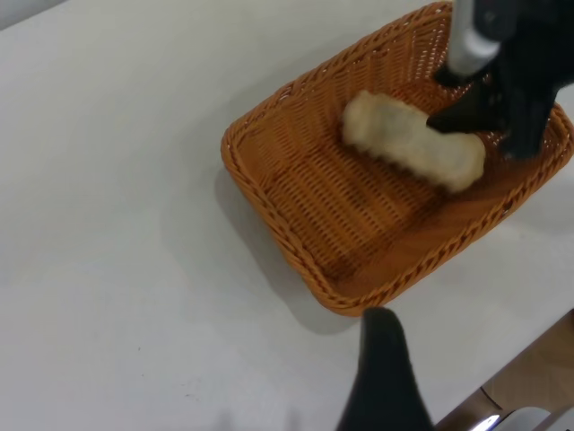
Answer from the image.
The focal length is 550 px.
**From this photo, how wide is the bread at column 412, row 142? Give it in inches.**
about 2.2 inches

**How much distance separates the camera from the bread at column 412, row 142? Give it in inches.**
about 20.1 inches

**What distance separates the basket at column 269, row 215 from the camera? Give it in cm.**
about 43.0 centimetres

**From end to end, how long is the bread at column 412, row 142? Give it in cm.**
about 14.3 centimetres

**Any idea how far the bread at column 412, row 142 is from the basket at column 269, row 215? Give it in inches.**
about 6.6 inches

